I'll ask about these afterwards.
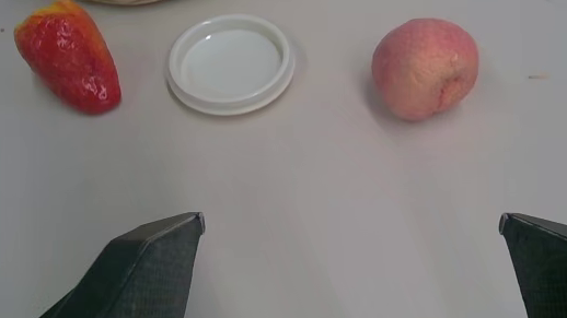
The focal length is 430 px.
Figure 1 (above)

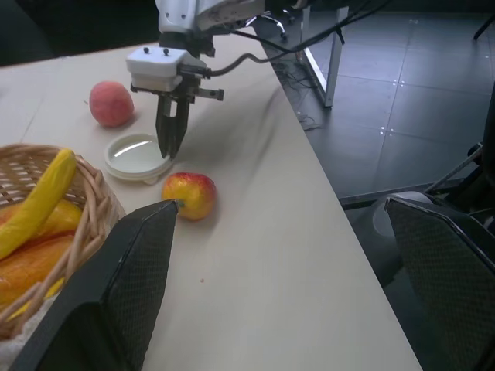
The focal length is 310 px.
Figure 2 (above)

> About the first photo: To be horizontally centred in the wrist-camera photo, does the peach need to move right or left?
left
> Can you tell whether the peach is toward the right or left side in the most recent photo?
left
